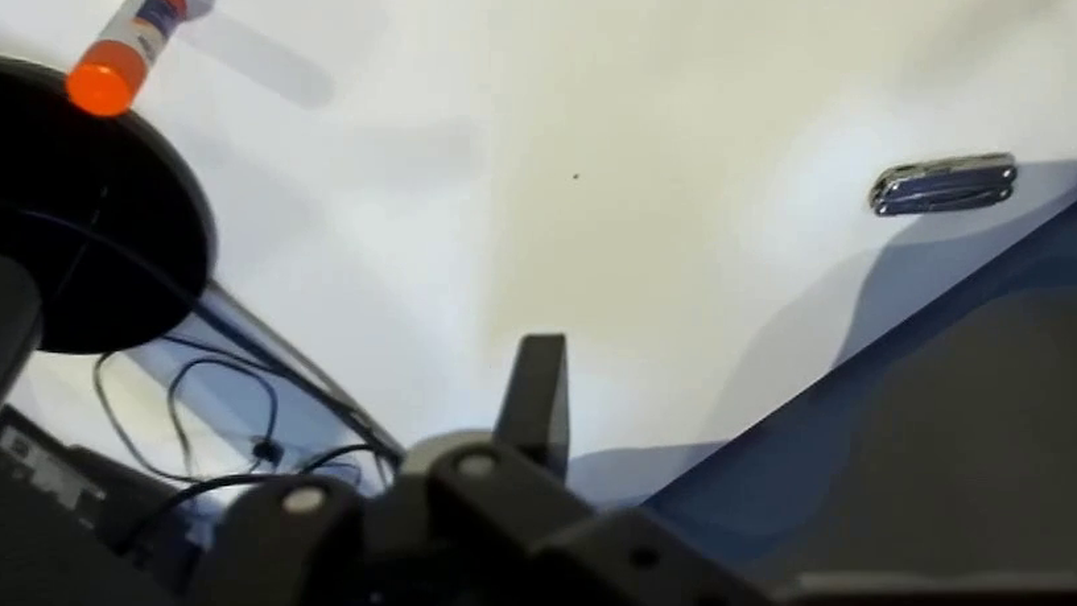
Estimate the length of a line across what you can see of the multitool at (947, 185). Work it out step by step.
Actual size: about 10.0 cm
Opposite edges: (869, 195), (1016, 177)
Size in the image = sqrt((1016 - 869)^2 + (195 - 177)^2) = 148 px
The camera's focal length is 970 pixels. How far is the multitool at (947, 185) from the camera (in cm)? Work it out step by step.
Distance = focal length * actual size / size in the image = 970 * 10.0 / 148 = 65.5 cm
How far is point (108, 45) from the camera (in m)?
0.445
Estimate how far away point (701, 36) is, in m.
0.572
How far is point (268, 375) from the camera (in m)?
0.686
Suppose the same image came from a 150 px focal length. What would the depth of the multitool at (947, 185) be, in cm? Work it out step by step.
Distance = focal length * actual size / size in the image = 150 * 10.0 / 148 = 10.1 cm
